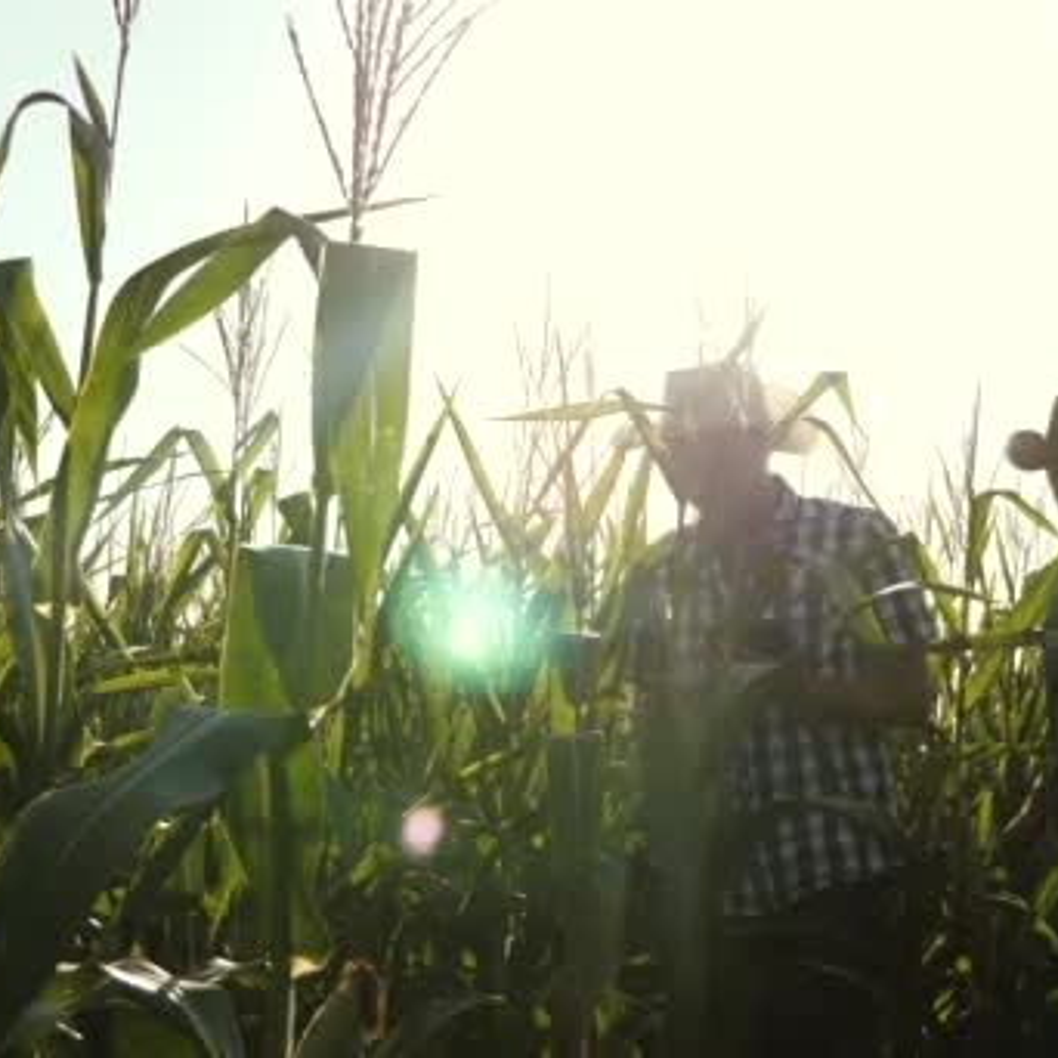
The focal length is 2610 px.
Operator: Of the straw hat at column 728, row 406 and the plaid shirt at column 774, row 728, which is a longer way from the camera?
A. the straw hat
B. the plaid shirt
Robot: B. the plaid shirt
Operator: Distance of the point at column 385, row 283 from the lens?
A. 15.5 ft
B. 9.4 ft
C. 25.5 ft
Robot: B. 9.4 ft
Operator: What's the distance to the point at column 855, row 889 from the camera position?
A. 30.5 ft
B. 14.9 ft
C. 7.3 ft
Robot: B. 14.9 ft
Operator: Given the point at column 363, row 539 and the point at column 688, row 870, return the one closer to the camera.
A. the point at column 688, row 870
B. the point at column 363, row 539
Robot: B. the point at column 363, row 539
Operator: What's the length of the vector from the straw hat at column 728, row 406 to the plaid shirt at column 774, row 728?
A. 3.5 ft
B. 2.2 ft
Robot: A. 3.5 ft
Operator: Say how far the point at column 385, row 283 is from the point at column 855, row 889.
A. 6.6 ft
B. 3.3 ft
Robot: A. 6.6 ft
